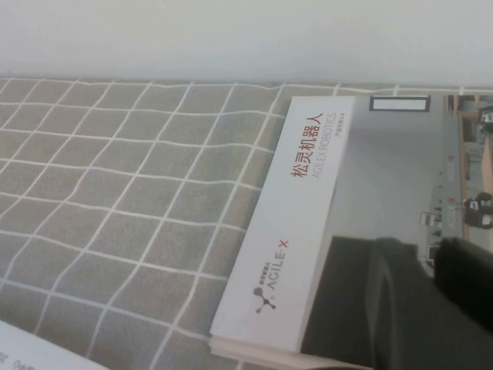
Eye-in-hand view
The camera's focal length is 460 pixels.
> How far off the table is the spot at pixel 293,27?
approximately 4.9 cm
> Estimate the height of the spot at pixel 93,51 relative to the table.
approximately 3.0 cm
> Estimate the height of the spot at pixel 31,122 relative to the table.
approximately 0.0 cm
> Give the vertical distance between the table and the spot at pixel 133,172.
approximately 0.0 cm
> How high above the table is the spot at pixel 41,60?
approximately 1.8 cm
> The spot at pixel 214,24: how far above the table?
approximately 5.5 cm
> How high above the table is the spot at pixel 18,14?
approximately 7.4 cm
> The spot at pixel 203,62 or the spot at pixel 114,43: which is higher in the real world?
the spot at pixel 114,43
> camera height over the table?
approximately 25.1 cm
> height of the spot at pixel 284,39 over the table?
approximately 3.8 cm
